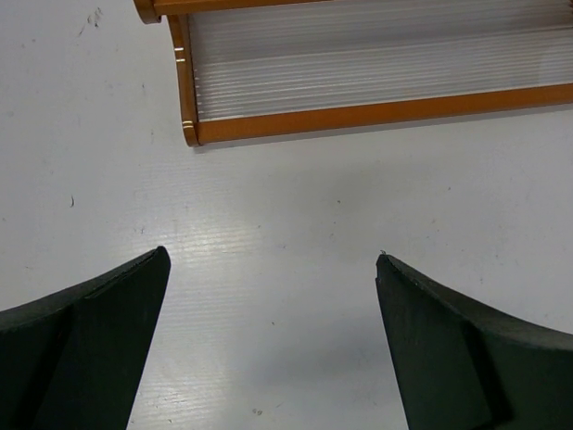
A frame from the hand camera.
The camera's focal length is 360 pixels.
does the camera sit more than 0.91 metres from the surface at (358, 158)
no
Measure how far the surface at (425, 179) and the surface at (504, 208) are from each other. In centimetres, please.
Around 9.3 centimetres, point to point.
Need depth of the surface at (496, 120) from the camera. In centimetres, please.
41.3 centimetres from the camera.
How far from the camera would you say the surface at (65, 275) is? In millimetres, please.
Roughly 361 millimetres.
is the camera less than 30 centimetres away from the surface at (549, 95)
no
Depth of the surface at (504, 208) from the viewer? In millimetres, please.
It's roughly 394 millimetres from the lens.
